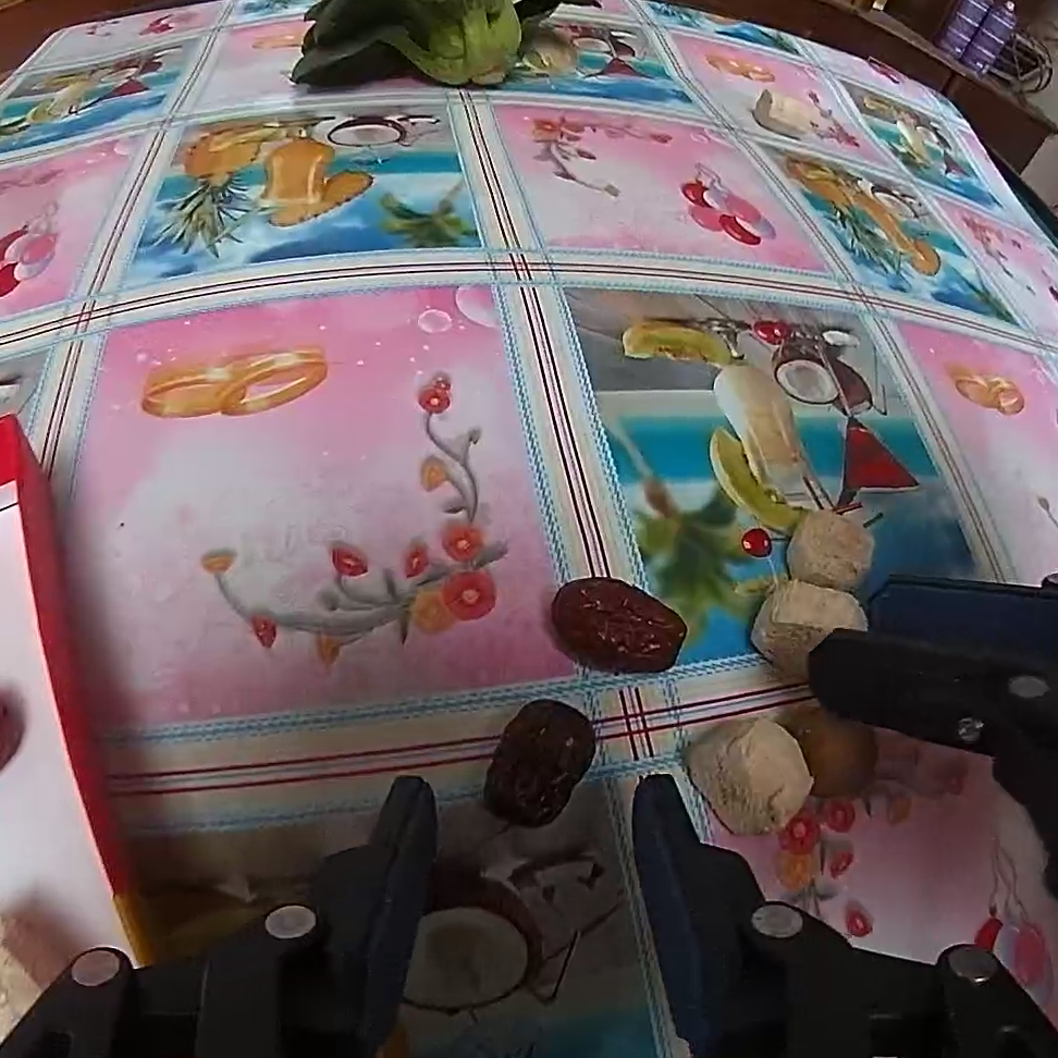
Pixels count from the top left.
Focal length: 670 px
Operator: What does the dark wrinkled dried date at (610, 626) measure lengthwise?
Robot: Approximately 0.029 metres
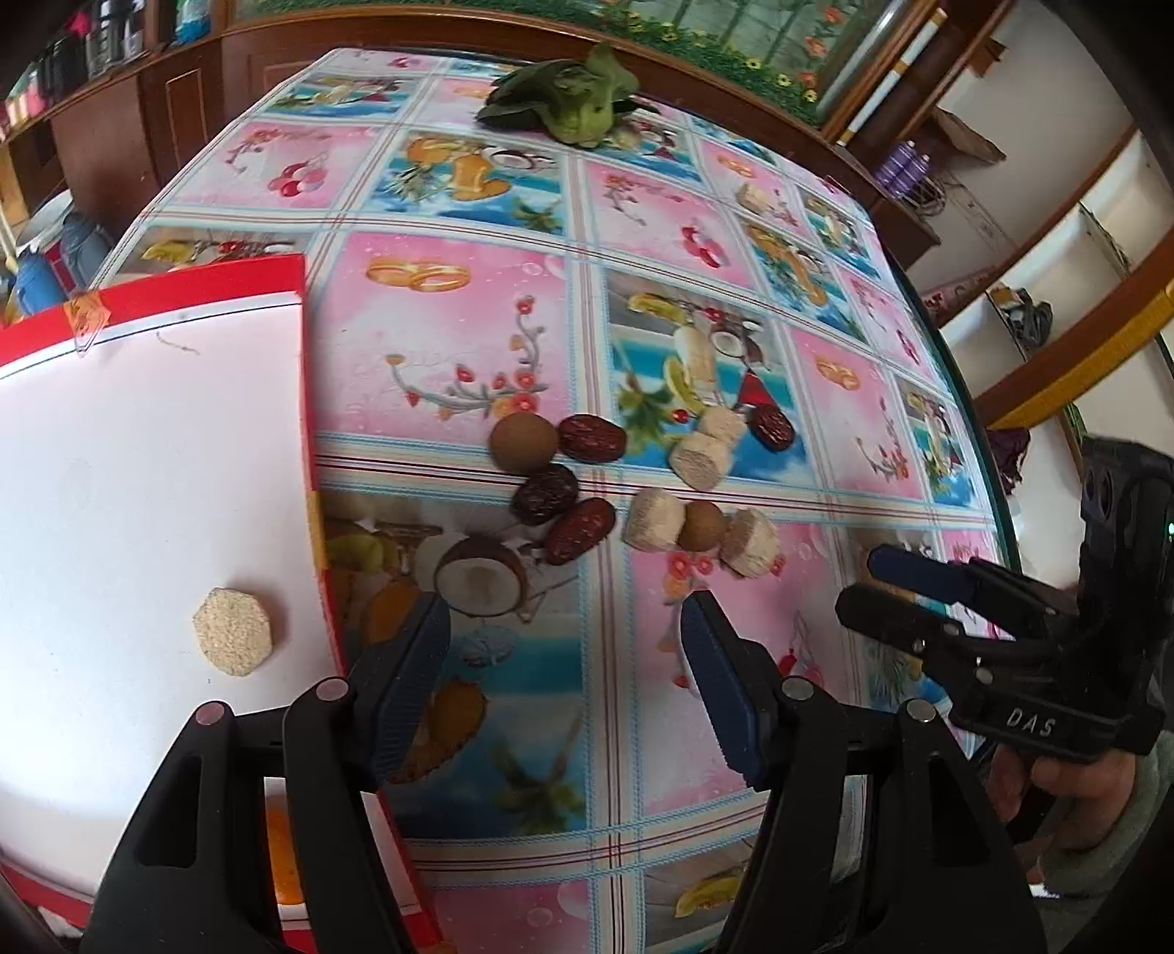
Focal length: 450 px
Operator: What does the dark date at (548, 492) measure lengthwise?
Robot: Approximately 0.026 metres
